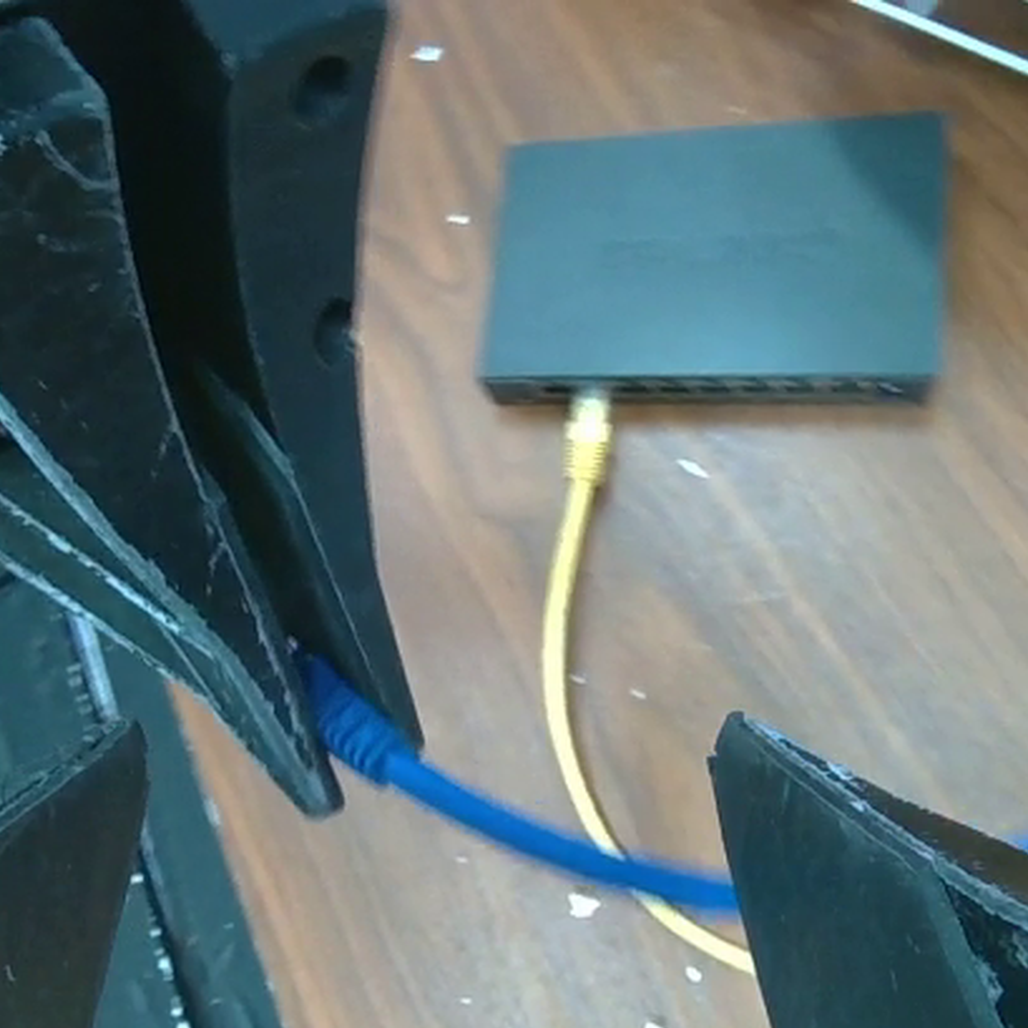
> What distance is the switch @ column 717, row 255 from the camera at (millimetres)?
~352 millimetres
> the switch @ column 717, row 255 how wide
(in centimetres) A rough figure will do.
~10 centimetres
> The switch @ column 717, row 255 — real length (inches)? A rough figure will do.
~6 inches
